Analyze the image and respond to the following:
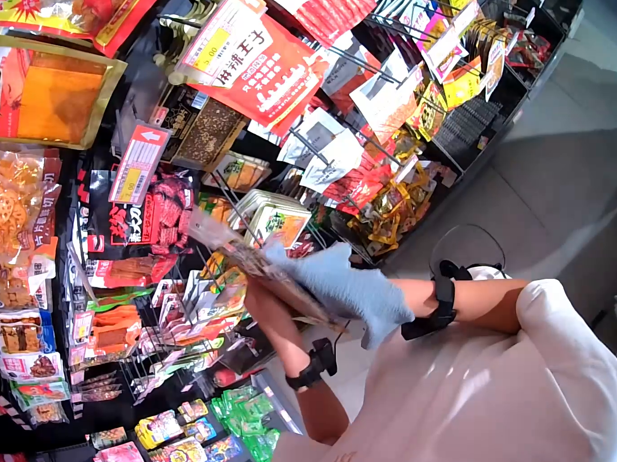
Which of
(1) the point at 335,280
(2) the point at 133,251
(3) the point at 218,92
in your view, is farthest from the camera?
(2) the point at 133,251

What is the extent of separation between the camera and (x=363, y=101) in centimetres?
53.0

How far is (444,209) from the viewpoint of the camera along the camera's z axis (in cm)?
119.9

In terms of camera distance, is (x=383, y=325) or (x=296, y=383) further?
(x=296, y=383)

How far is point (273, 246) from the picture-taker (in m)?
0.393

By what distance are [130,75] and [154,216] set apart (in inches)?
11.62

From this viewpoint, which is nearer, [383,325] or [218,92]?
[383,325]

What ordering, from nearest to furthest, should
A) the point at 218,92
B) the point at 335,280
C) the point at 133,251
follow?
the point at 335,280 < the point at 218,92 < the point at 133,251

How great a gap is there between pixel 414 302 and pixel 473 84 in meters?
0.886

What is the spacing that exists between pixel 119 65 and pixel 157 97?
201 millimetres

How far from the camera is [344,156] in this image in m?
0.621

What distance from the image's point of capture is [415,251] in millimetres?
1257

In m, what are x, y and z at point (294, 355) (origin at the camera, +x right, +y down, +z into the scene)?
(-0.019, 0.195, 0.403)

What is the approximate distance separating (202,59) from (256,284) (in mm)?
332

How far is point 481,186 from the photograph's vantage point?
3.722ft

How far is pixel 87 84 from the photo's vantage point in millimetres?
227

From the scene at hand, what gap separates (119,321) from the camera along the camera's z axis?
26.18 inches

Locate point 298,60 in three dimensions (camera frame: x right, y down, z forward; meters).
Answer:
(-0.011, -0.289, 0.404)

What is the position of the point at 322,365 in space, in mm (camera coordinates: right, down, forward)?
(28, 229, 432)

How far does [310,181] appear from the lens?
0.613 m

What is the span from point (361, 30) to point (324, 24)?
13.52 inches

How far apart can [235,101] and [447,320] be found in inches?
17.62
